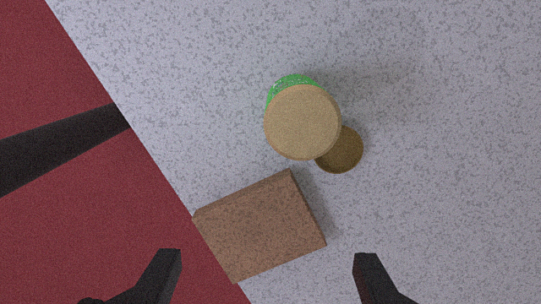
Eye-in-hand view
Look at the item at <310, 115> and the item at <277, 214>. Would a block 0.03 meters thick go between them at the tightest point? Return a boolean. True
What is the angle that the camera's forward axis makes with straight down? 18 degrees
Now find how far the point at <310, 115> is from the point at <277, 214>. 0.17 meters
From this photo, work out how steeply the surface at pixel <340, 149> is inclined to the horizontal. 0 degrees
